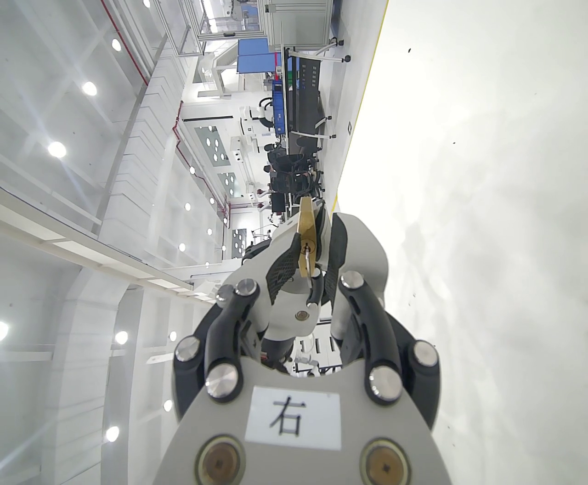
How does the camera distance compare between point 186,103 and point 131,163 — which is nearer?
point 131,163

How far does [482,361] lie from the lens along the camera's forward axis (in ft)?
0.647

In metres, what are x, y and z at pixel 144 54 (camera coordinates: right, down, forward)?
(-3.234, -3.885, 4.513)

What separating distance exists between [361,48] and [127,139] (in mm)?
4376

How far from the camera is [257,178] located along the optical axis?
23.123ft

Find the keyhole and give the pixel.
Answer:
(307, 248)

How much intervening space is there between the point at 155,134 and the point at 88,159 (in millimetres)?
1429

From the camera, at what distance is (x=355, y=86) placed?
230.1 cm

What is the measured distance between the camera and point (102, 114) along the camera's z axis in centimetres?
369.4

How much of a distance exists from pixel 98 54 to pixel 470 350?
6018 millimetres

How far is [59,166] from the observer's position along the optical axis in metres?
2.967

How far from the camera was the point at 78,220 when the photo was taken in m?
3.099

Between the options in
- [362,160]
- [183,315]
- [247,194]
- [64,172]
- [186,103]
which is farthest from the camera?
[247,194]

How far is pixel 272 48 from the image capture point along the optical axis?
2.714 m

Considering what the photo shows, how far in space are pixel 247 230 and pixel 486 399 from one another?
7.229 m

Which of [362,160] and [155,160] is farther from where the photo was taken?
[155,160]

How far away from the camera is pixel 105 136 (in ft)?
12.468

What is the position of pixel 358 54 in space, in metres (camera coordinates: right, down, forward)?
(0.659, -1.747, 2.091)
